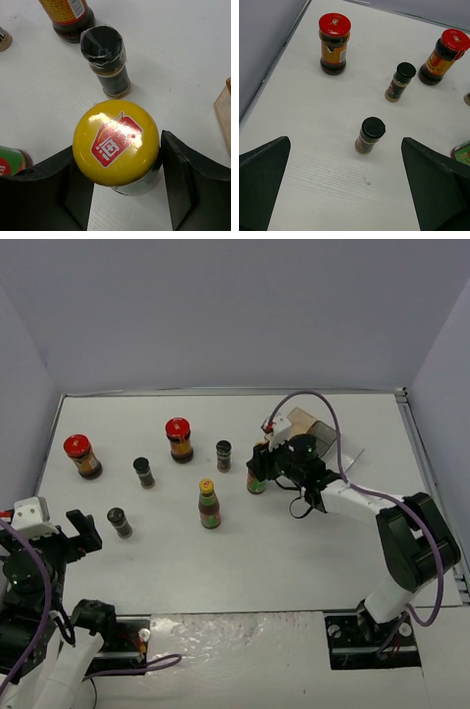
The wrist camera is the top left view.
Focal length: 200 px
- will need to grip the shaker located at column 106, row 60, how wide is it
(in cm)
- 3.9 centimetres
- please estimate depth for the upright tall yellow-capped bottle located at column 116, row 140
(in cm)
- 9.0 centimetres
